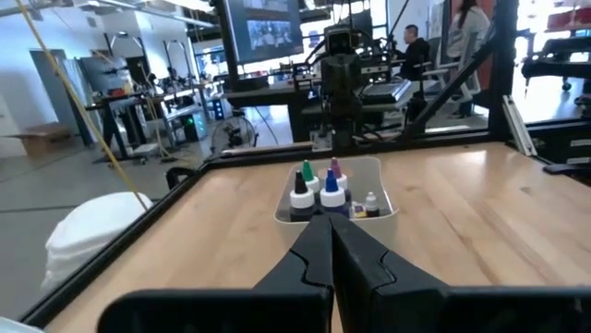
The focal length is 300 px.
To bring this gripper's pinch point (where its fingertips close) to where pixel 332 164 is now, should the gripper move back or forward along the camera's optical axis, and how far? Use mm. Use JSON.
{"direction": "forward", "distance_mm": 252}

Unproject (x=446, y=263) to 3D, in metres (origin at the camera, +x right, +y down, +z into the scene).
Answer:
(0.172, 0.108, 0.344)

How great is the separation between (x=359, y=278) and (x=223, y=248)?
405 mm

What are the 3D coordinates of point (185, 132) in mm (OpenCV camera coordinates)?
(-1695, -561, 4487)

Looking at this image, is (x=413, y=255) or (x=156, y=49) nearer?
(x=413, y=255)

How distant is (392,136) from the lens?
2.523 ft

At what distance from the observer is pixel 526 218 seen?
15.86 inches

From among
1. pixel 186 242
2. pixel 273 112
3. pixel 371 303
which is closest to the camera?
pixel 371 303

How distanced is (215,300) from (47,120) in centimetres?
679.7

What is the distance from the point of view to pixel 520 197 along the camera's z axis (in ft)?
1.497

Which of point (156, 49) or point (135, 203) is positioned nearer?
point (135, 203)

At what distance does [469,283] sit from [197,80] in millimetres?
4767

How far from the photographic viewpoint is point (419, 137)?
2.490 ft

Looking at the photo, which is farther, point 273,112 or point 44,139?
point 44,139

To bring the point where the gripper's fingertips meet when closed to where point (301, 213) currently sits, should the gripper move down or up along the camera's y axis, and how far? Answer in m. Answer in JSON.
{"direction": "down", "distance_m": 0.029}

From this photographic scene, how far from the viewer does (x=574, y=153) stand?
693 mm

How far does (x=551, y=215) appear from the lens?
0.401 metres

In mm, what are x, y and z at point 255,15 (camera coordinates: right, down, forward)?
(-184, -667, 1284)

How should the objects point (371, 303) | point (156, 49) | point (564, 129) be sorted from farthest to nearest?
point (156, 49) → point (564, 129) → point (371, 303)

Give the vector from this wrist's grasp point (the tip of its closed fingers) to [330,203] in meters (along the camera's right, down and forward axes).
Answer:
(0.025, 0.018, 0.216)

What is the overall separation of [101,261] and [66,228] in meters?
0.914

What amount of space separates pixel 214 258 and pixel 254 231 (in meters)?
0.077

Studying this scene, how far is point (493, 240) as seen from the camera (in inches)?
14.54

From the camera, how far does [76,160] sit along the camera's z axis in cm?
467.8

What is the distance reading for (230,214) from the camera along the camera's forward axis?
54.8 centimetres

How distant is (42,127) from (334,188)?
6525 mm

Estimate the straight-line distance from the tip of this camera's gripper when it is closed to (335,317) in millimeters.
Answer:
228
